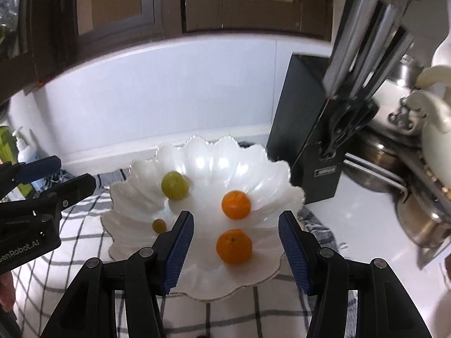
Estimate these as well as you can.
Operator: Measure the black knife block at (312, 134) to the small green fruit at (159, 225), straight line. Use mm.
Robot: 249 mm.
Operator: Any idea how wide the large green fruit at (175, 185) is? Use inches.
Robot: 2.0 in.
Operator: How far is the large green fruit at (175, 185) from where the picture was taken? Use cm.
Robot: 30.0 cm.
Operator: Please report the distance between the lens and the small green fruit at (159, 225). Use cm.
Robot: 26.1 cm.
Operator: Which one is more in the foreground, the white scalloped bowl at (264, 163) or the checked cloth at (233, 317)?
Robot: The checked cloth.
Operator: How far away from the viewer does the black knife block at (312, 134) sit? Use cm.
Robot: 23.7 cm.
